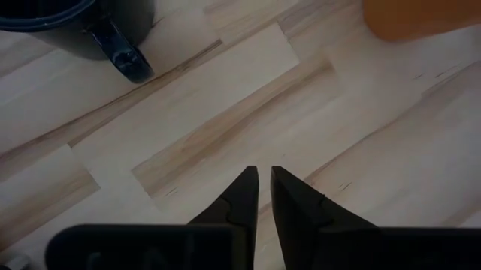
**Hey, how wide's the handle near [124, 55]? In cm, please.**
1.4 centimeters.

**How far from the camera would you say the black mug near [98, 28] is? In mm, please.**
133 millimeters.

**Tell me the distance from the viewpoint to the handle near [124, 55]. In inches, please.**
5.6 inches.

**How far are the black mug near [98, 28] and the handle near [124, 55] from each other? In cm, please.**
1.8 centimeters.

